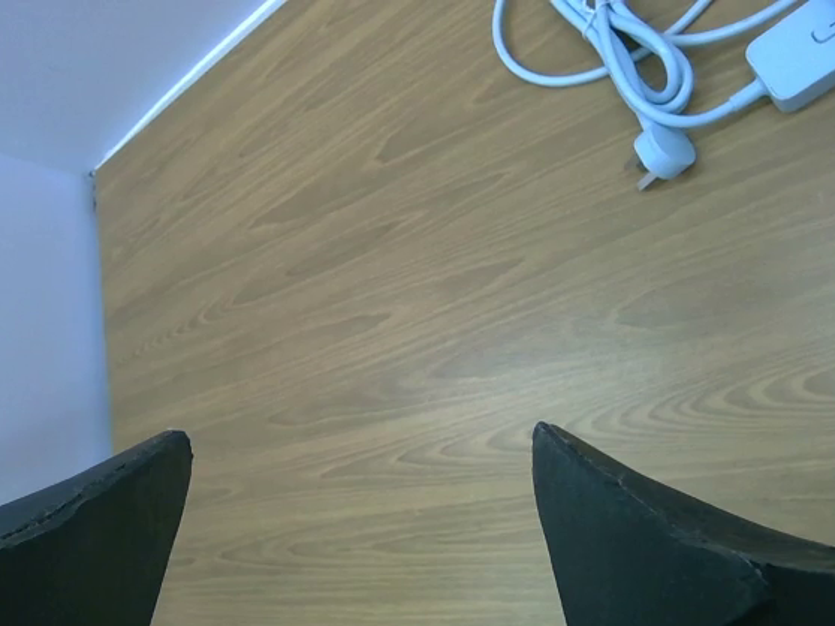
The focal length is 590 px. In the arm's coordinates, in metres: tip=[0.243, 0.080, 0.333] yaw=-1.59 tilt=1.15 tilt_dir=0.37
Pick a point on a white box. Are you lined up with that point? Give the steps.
White box: at (804, 68)
Spot straight below the gripper: (685, 438)
Gap right in the image ≈ 0.085 m
Gap up in the image ≈ 0.203 m
Image right, in the arm's axes = (cos(yaw), sin(yaw)) = (cos(-1.59), sin(-1.59)) = (-0.019, -1.000)
Image up, in the arm's axes = (-sin(yaw), cos(yaw)) = (1.000, -0.019)
Move = gap right × image right + gap up × image up = 0.085 × (-0.019, -1.000) + 0.203 × (1.000, -0.019) = (0.201, -0.089) m
New position = tip + move = (0.243, 0.080) + (0.201, -0.089) = (0.444, -0.009) m
Distance to move = √(0.201² + (-0.089)²) = 0.220 m
Lined up (within 0.02 m)? 0.220 ≥ 0.02, so no
